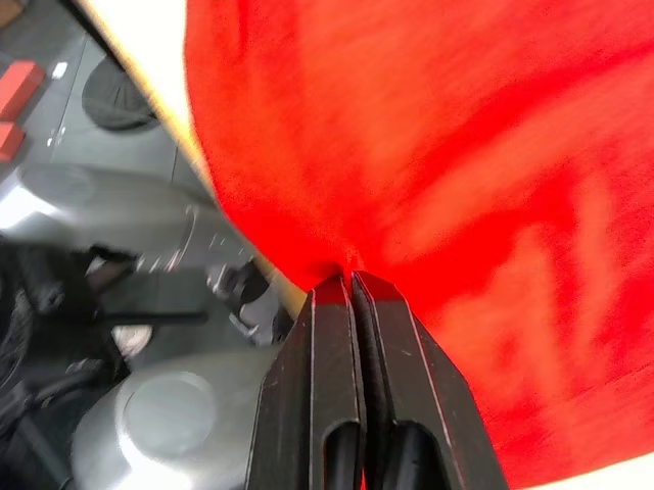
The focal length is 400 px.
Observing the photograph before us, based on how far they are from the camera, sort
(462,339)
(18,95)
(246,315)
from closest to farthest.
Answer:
1. (462,339)
2. (246,315)
3. (18,95)

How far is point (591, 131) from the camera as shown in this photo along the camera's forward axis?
0.120 metres

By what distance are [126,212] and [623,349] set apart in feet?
1.290

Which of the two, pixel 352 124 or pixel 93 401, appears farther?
pixel 93 401

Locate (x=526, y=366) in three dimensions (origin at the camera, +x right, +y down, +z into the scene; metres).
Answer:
(0.055, 0.035, 0.109)

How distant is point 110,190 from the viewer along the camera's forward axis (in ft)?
1.243

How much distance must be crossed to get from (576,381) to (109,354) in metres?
0.275

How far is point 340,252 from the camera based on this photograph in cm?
9.4

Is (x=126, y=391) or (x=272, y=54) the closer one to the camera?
(x=272, y=54)

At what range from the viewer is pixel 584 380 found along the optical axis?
109mm

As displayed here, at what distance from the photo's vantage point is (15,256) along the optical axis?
27.5cm

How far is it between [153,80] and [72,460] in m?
0.215

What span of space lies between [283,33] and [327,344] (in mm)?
123

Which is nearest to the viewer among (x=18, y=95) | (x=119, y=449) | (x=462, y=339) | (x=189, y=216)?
(x=462, y=339)

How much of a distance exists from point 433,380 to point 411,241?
2.09 inches

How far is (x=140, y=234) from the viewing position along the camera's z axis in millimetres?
398

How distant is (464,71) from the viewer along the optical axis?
12.9 centimetres

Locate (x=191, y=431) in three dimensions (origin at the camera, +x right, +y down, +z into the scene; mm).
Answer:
(-82, 115, 239)

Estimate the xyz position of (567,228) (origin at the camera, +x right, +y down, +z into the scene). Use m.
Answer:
(0.070, -0.004, 0.115)

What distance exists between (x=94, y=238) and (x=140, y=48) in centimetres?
23.7

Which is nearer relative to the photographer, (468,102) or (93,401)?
(468,102)

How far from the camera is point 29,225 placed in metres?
0.328

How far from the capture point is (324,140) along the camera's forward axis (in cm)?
12.4
